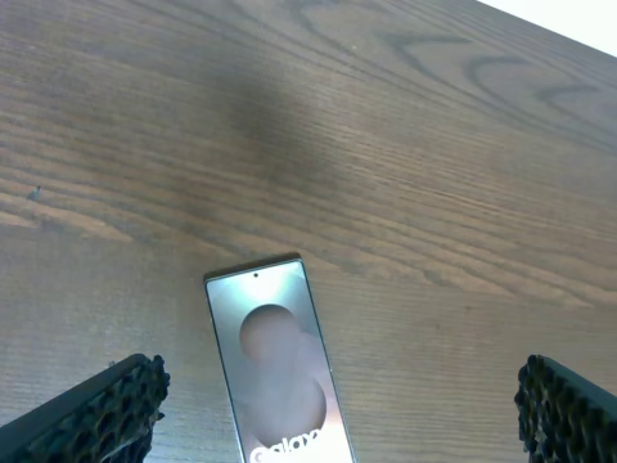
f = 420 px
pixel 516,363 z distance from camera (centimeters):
37.5
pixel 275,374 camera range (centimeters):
30.8
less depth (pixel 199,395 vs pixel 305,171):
pixel 199,395
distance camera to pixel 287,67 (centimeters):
38.6
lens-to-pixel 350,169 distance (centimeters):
37.8
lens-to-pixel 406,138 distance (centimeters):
40.4
